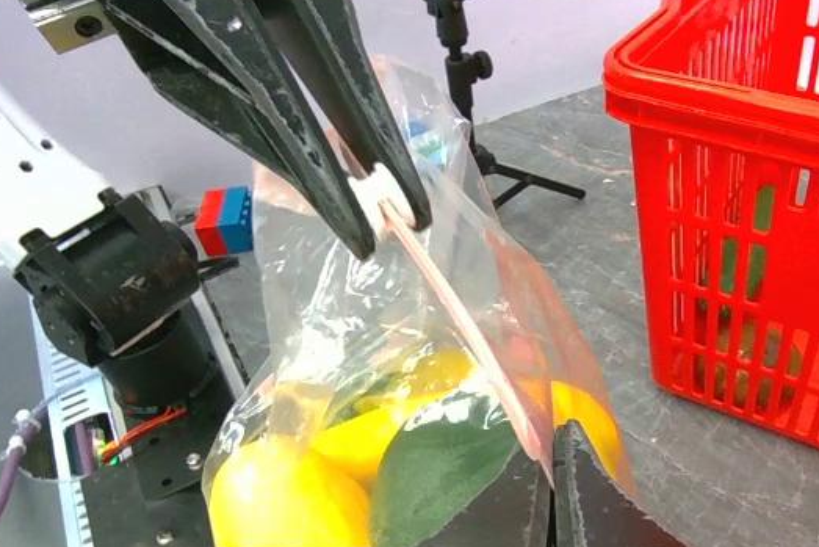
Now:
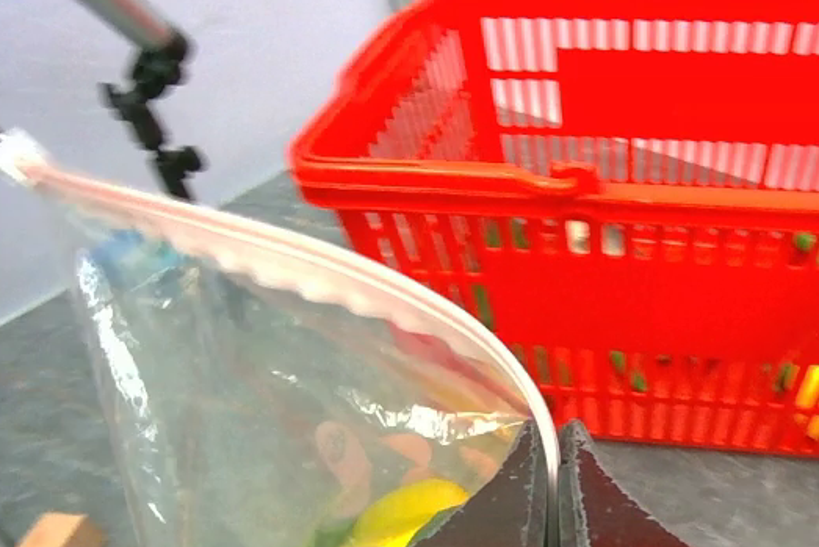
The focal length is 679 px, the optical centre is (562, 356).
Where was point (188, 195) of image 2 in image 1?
[471, 100]
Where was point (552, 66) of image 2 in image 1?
out of view
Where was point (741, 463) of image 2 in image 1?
out of view
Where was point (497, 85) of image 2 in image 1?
[805, 43]
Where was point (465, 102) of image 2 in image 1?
[768, 55]
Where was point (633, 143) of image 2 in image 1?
out of view
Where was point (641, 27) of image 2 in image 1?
out of view
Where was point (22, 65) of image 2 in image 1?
out of view
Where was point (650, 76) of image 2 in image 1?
out of view
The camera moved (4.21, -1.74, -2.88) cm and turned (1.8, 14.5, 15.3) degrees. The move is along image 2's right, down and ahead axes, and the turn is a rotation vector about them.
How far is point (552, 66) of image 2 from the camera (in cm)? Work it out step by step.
Same point in image 1: out of view, so can't triangulate
Estimated depth ~ 58.1 cm
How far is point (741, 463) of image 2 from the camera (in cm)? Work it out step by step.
Same point in image 1: out of view, so can't triangulate
Estimated depth ~ 48.5 cm
